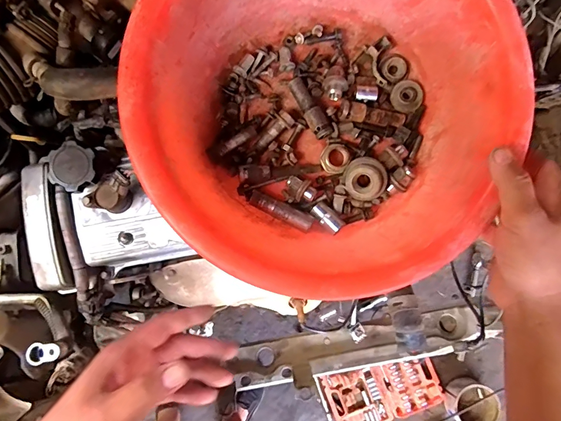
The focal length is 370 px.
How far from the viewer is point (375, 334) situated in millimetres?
894

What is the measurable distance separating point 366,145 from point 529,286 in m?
0.22

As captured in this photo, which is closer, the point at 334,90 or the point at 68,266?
the point at 334,90

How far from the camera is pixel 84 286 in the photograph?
19.82 inches

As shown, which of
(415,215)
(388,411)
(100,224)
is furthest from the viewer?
(388,411)

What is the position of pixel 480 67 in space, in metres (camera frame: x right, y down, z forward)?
(0.202, -0.144, 0.371)

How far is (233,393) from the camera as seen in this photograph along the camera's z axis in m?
0.84

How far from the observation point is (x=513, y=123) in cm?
33.8

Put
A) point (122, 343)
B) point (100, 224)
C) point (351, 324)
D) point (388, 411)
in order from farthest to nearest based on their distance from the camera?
1. point (388, 411)
2. point (351, 324)
3. point (100, 224)
4. point (122, 343)

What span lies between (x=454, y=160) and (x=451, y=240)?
11.0 cm

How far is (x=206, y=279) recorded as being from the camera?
597mm

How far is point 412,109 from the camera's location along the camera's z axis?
0.43m

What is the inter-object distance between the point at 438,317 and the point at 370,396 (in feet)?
1.90

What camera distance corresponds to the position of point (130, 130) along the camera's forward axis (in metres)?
0.31

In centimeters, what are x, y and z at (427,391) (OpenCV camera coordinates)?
(52.3, 64.4, 130.5)

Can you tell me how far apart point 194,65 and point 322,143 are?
0.17 m

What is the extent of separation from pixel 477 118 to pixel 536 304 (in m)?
0.19

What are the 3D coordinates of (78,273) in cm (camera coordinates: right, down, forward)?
(-27.1, 8.5, 49.3)

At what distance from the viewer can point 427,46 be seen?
1.372 ft

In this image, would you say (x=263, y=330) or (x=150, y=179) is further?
(x=263, y=330)

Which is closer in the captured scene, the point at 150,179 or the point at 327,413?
the point at 150,179

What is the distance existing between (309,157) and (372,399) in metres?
1.17

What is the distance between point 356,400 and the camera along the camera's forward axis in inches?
51.79
